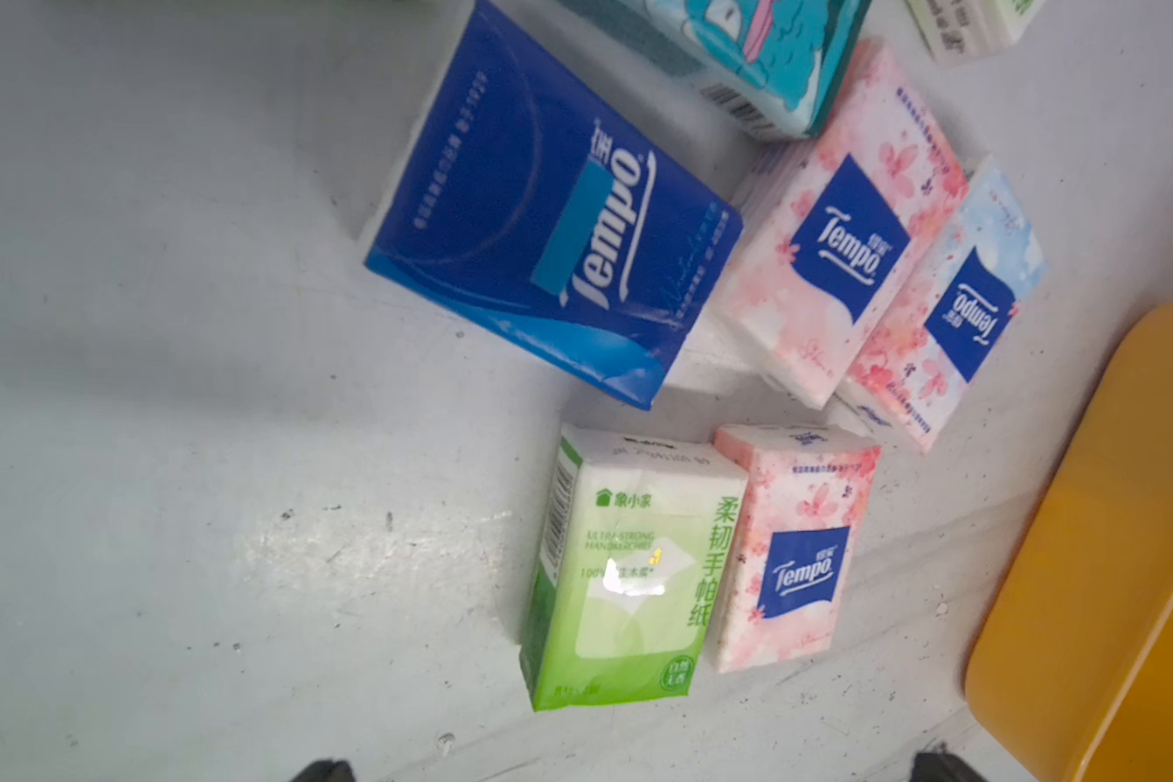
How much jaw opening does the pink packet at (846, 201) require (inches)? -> Side to side, the width of the pink packet at (846, 201) is about 2.0 inches.
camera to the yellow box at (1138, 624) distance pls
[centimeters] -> The camera sees the yellow box at (1138, 624) at a depth of 22.4 centimeters.
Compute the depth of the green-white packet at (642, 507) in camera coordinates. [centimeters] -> The depth of the green-white packet at (642, 507) is 15.4 centimeters.
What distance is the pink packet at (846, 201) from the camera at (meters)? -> The distance from the camera to the pink packet at (846, 201) is 0.147 meters.
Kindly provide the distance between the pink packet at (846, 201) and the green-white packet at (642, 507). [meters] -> The pink packet at (846, 201) and the green-white packet at (642, 507) sit about 0.088 meters from each other.
